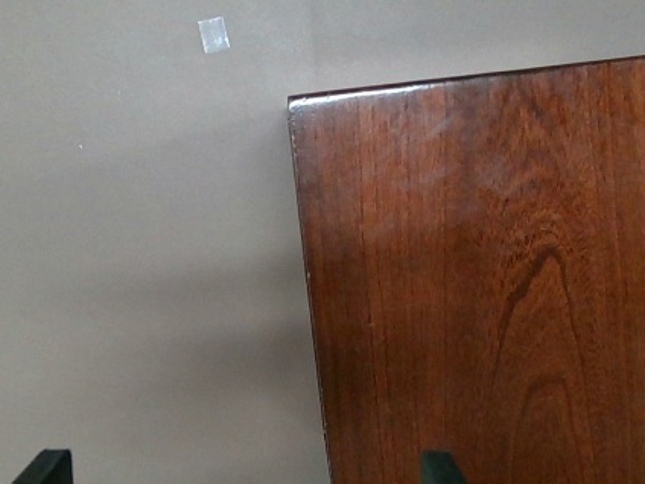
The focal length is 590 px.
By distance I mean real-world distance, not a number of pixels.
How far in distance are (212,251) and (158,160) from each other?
10.3 cm

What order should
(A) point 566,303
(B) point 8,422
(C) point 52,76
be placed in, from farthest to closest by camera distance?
(B) point 8,422 → (C) point 52,76 → (A) point 566,303

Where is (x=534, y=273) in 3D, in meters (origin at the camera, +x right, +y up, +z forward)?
(0.137, -0.020, 0.391)

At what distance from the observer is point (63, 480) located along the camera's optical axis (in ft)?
0.465

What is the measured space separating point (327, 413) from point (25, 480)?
0.933ft

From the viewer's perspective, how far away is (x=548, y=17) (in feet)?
1.858

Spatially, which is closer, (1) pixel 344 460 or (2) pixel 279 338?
(1) pixel 344 460

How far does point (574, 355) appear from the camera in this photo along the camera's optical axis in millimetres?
403

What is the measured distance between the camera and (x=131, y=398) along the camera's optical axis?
1.990 ft

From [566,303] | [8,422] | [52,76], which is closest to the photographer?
[566,303]

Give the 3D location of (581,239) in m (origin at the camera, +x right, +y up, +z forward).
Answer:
(0.166, 0.001, 0.389)

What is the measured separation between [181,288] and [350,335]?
0.257 metres

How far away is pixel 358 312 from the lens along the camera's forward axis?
386mm

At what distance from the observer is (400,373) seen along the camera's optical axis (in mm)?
396

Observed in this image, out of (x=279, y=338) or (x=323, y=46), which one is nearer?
(x=323, y=46)

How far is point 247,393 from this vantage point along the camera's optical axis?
0.614 metres

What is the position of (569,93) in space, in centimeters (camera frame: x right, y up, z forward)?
(15.1, 9.1, 37.1)

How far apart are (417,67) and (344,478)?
1.223ft

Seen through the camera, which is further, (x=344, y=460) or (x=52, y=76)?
(x=52, y=76)

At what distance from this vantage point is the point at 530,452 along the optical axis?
1.358 ft

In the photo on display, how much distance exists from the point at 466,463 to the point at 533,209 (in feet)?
0.588

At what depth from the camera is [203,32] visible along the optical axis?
1.792 feet

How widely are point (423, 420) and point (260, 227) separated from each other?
26.0cm
